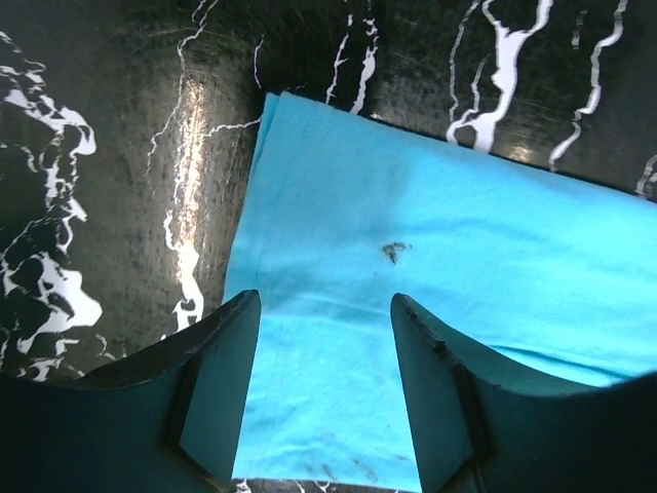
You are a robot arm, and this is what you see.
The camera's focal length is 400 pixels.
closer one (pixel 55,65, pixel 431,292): pixel 55,65
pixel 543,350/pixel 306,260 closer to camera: pixel 306,260
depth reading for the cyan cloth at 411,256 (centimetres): 18.0
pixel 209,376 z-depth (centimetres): 9.0
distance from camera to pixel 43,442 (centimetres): 4.3
